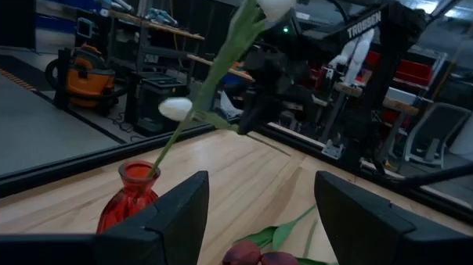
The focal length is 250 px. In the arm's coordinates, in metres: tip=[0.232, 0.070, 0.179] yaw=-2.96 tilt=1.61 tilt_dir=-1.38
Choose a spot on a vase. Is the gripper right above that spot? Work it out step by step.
Vase: pixel (135, 195)
Going straight down, the gripper lands: below the picture
Gap right in the picture ≈ -0.080 m
Gap up in the picture ≈ 0.107 m
Picture right, in the arm's axes = (cos(yaw), sin(yaw)) = (cos(-2.96), sin(-2.96)) = (-0.984, -0.181)
Picture up, in the arm's axes = (-sin(yaw), cos(yaw)) = (0.181, -0.984)
Move = gap right · picture right + gap up · picture up = -0.080 · (-0.984, -0.181) + 0.107 · (0.181, -0.984) = (0.098, -0.091) m
New position = tip + move = (0.232, 0.070) + (0.098, -0.091) = (0.330, -0.021) m
Distance to move = √(0.098² + (-0.091)²) = 0.134 m
Lined up (within 0.02 m)? 0.134 ≥ 0.02, so no
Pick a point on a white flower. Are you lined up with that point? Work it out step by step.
White flower: pixel (175, 106)
Going straight down, the gripper lands: below the picture
Gap right in the picture ≈ -0.068 m
Gap up in the picture ≈ 0.122 m
Picture right, in the arm's axes = (cos(yaw), sin(yaw)) = (cos(-2.96), sin(-2.96)) = (-0.984, -0.181)
Picture up, in the arm's axes = (-sin(yaw), cos(yaw)) = (0.181, -0.984)
Move = gap right · picture right + gap up · picture up = -0.068 · (-0.984, -0.181) + 0.122 · (0.181, -0.984) = (0.089, -0.108) m
New position = tip + move = (0.232, 0.070) + (0.089, -0.108) = (0.321, -0.038) m
Distance to move = √(0.089² + (-0.108)²) = 0.140 m
Lined up (within 0.02 m)? 0.140 ≥ 0.02, so no
